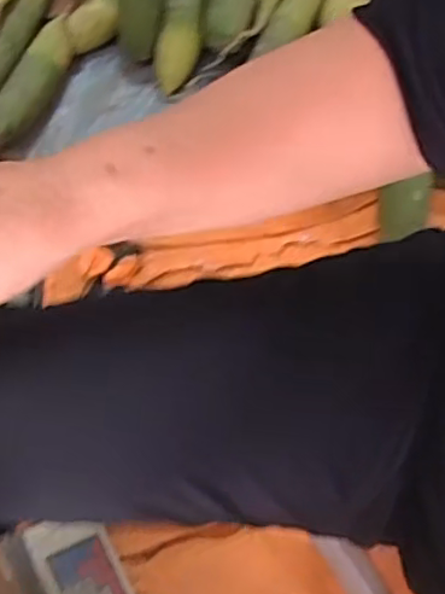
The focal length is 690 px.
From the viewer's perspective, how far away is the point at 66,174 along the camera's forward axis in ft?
0.857

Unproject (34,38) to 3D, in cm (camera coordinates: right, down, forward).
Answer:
(-23.9, -32.7, 83.9)

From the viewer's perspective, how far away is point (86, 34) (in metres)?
0.885

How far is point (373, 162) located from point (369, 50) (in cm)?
5.7

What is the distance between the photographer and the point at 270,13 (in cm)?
84.9

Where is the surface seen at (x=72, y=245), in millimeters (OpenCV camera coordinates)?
(-59, -20, 264)

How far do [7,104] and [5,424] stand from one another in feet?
1.968

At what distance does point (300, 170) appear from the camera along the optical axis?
12.75 inches

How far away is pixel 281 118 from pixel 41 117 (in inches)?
24.96

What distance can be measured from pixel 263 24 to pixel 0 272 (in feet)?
2.278

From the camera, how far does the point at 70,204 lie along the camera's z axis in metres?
0.259

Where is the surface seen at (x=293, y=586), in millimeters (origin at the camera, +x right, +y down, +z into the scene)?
(64, 277, 684)

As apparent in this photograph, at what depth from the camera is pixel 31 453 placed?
1.072 feet

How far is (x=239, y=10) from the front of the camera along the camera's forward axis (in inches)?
32.84

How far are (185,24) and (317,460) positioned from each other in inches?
25.07

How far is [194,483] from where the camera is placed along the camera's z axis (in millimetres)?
354

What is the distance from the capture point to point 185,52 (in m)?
0.876

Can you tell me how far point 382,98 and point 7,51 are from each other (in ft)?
2.097
